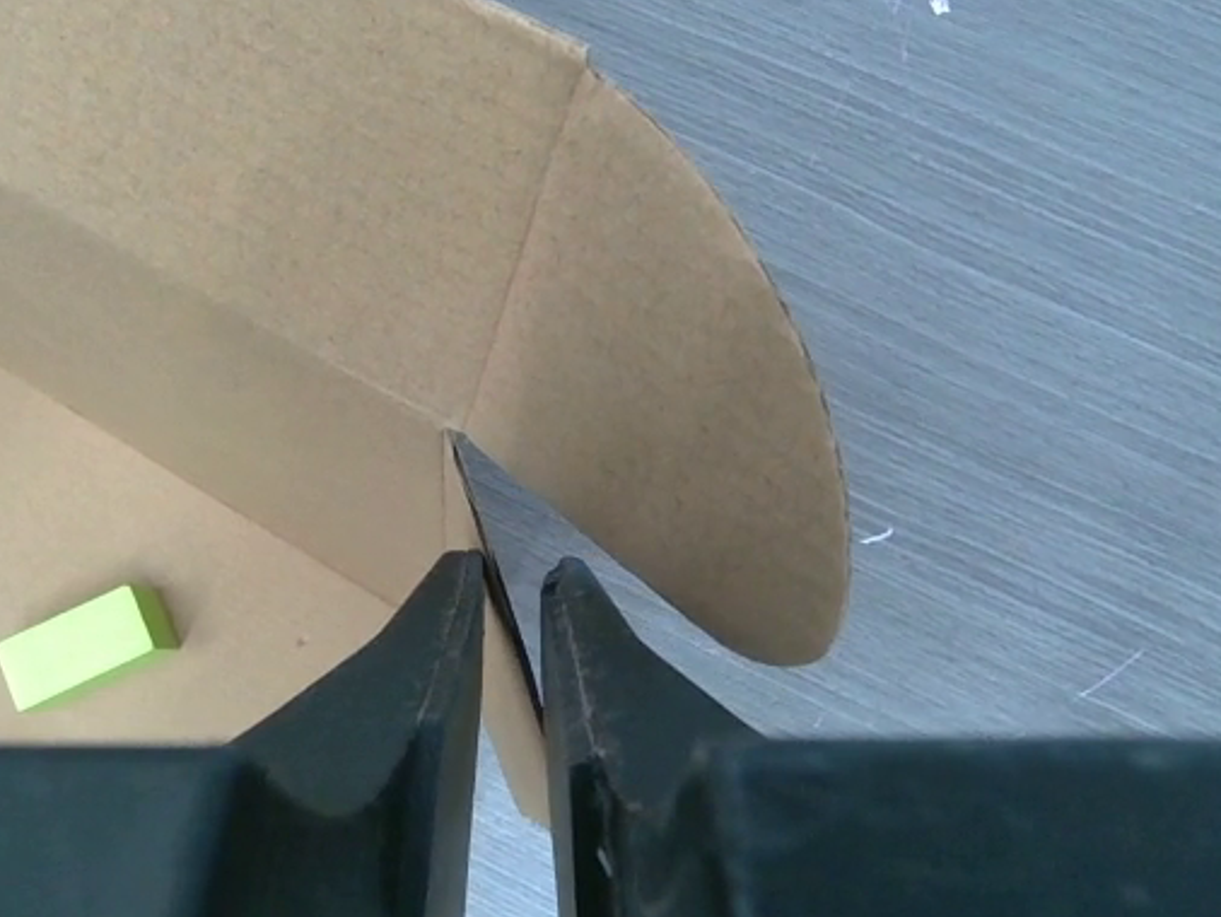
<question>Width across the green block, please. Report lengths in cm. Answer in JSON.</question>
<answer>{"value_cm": 2.7}</answer>
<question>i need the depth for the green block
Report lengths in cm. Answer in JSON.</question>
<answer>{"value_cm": 34.9}</answer>
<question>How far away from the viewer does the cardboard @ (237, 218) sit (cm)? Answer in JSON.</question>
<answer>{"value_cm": 12.3}</answer>
